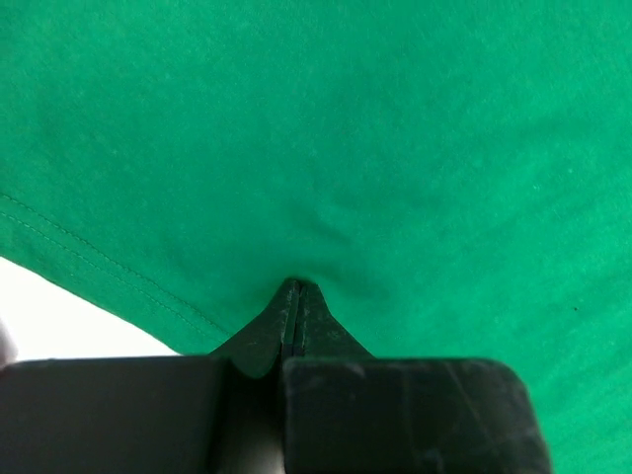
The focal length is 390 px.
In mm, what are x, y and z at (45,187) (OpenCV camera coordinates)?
(-90, -18, 126)

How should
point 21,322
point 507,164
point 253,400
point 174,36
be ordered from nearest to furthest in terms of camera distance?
point 253,400, point 174,36, point 507,164, point 21,322

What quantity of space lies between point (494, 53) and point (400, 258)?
73mm

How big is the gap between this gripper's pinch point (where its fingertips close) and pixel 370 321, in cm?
3.3

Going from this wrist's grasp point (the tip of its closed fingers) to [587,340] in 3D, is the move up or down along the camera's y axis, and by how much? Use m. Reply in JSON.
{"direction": "down", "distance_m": 0.027}

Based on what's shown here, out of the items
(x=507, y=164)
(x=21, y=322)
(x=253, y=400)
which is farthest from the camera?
(x=21, y=322)

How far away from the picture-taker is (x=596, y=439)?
7.88 inches

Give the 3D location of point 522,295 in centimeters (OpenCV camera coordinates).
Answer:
(8.3, 2.2, 15.6)

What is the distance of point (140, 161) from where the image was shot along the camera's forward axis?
0.12 metres

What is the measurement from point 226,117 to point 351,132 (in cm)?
3.9

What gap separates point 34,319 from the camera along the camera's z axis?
153 mm

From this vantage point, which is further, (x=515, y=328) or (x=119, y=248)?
(x=515, y=328)

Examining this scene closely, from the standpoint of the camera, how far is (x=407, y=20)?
11.0 centimetres

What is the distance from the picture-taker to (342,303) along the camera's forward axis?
0.503 ft

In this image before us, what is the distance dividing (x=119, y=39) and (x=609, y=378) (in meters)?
0.24

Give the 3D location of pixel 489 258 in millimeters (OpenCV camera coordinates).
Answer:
(65, 6, 148)

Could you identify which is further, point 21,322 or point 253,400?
point 21,322

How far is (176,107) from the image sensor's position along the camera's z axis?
11.8 cm

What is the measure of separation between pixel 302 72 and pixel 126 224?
0.258ft

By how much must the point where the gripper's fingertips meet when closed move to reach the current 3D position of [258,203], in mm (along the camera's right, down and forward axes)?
(-15, -30, -16)

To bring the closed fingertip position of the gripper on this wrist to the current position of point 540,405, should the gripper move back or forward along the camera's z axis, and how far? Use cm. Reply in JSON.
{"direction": "forward", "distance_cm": 3.7}

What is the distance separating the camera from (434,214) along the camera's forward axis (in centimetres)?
13.8

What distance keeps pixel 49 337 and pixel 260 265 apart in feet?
0.31

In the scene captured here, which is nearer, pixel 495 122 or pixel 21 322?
pixel 495 122

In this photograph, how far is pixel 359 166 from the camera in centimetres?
12.9

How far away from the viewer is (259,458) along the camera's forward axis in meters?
0.06

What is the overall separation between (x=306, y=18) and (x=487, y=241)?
0.10 metres
